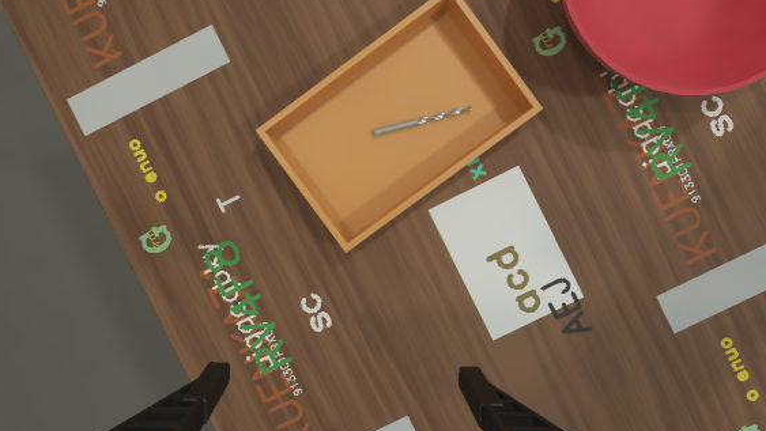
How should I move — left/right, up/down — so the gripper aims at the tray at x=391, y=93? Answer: Right: 3.2 cm, then up: 13.0 cm
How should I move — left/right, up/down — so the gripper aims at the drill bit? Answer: Right: 5.0 cm, then up: 10.9 cm
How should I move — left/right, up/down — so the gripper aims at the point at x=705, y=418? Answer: Right: 25.8 cm, then down: 10.3 cm
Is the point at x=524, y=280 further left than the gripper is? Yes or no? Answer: No
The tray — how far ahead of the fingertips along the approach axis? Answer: 14.0 cm
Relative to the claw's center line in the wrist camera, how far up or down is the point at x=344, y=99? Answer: Up: 12.5 cm
